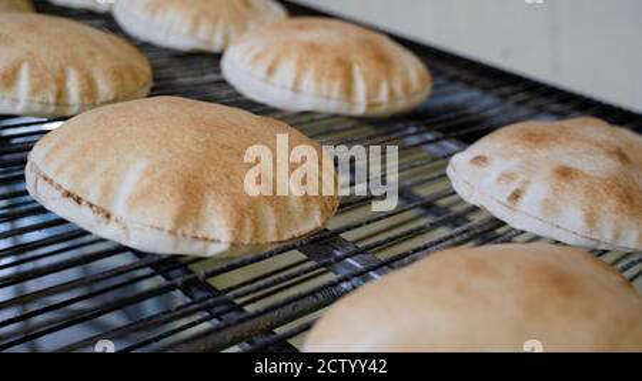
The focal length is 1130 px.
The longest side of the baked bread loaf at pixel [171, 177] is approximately 165 mm.
